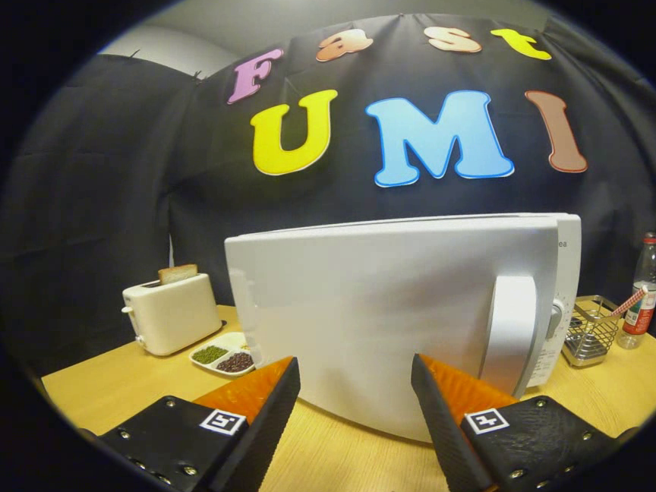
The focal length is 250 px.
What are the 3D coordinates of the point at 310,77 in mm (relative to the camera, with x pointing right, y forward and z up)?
(-83, 661, 660)

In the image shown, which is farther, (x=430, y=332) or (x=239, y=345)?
(x=239, y=345)

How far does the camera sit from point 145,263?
77.5 centimetres

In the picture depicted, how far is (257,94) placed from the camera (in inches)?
29.24

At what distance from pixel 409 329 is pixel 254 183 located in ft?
2.344

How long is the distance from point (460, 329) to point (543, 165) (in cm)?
59.3

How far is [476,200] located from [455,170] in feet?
0.312

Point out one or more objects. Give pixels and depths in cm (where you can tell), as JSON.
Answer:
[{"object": "knob", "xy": [556, 319], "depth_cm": 15.0}, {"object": "white toaster", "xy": [171, 312], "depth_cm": 43.7}, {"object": "plastic bottle", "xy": [644, 317]}, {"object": "white microwave", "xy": [382, 312]}, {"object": "wooden table", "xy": [337, 472]}, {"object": "small white divided dish", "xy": [222, 357], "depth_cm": 39.6}]

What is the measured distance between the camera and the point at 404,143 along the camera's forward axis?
0.542m

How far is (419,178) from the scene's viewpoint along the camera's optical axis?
1.759 feet

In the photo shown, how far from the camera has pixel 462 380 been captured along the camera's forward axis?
0.305 feet

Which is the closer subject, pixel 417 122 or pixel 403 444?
pixel 403 444

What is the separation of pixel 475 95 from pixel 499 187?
0.310 m

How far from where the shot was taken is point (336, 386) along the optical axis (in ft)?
0.643

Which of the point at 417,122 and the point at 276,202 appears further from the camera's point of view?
the point at 276,202

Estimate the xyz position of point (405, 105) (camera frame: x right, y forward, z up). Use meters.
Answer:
(0.185, 0.533, 0.428)

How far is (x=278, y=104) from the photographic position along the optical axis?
27.76 inches

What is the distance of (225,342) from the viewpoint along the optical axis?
46.8 centimetres
